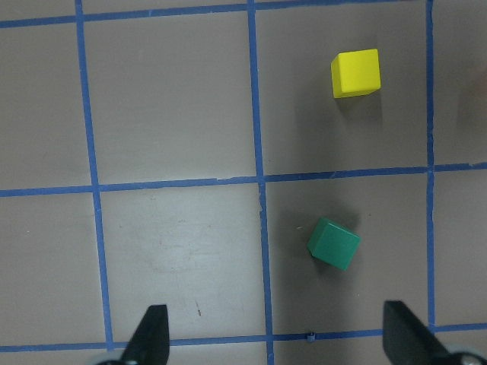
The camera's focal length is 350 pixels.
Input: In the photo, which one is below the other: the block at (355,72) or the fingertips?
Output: the fingertips
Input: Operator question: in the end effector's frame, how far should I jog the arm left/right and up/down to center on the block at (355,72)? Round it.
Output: right: 12 centimetres and up: 16 centimetres
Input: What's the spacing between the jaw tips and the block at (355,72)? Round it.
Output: 37 centimetres
